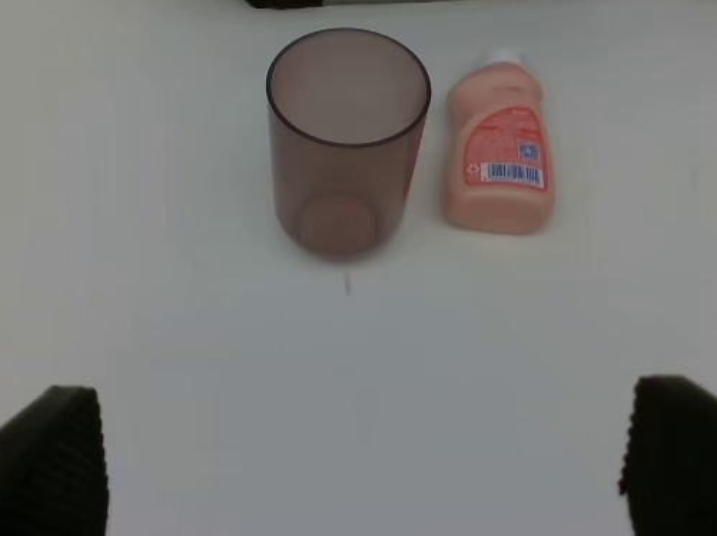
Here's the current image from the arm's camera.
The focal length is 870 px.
Prompt: If you convert top-origin pixel y to y-up coordinates using y' = height - y, which has the larger y', the mauve cup or the pink bottle seen at (500, 186)? Format: JSON
Response: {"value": "the mauve cup"}

Prompt: Dragging a cursor across the photo from the left edge to the right edge, which would it pass first, the mauve cup or the pink bottle seen at (500, 186)? Format: JSON
Response: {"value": "the mauve cup"}

Prompt: Is it accurate to tell a viewer of this photo that the pink bottle seen at (500, 186) sits on the left side of the mauve cup? Format: JSON
Response: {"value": "no"}

